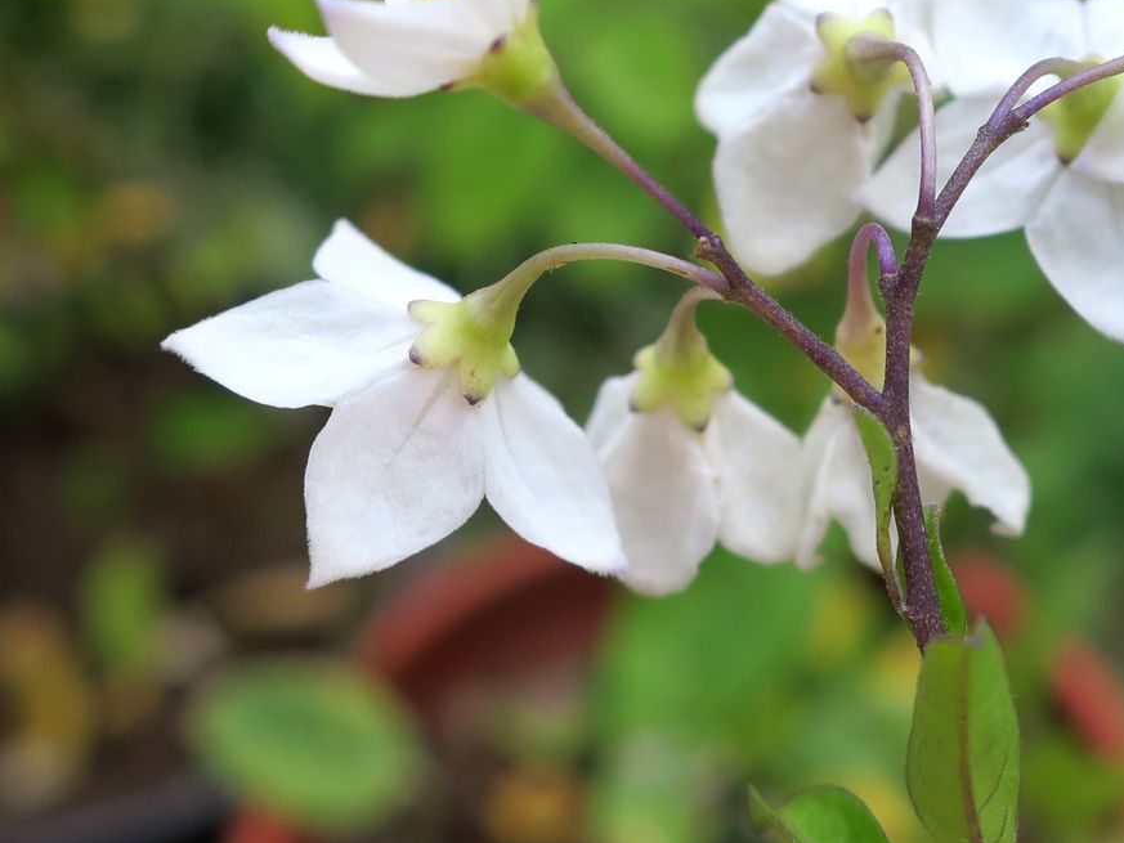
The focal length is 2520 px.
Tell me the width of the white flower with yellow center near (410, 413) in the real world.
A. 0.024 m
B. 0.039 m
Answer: A. 0.024 m
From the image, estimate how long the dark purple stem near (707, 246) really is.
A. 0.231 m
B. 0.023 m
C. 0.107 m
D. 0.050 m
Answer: B. 0.023 m
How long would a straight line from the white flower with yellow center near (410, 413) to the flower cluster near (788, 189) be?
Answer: 0.026 m
